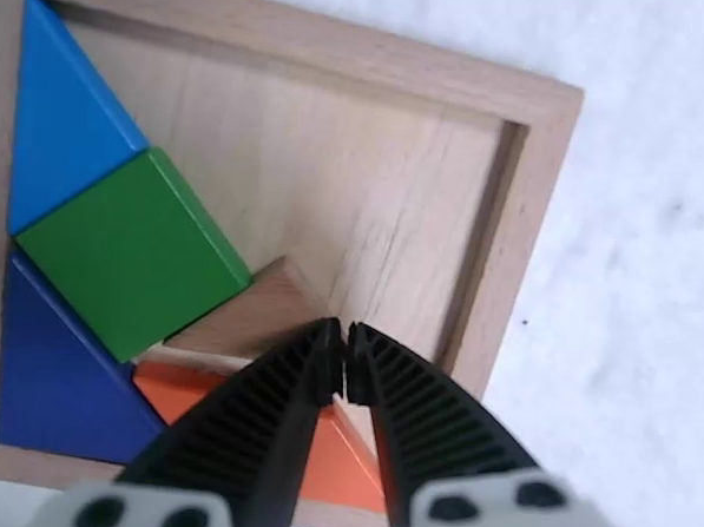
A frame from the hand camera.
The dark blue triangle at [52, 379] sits 12.1 cm from the camera.
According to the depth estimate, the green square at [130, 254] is 11.2 cm from the camera.
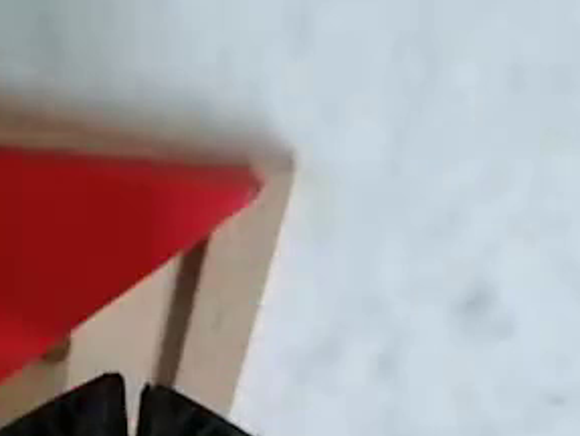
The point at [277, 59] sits 13.0 cm from the camera.
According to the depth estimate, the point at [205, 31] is 12.8 cm from the camera.
